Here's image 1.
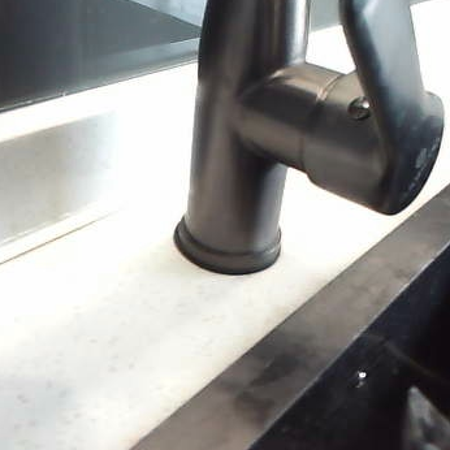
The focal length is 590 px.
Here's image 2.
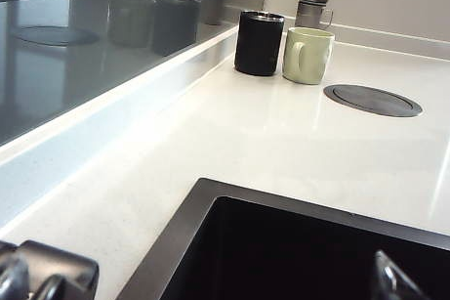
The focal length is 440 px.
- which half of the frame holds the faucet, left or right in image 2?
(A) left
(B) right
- A
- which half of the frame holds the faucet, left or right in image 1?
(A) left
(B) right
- B
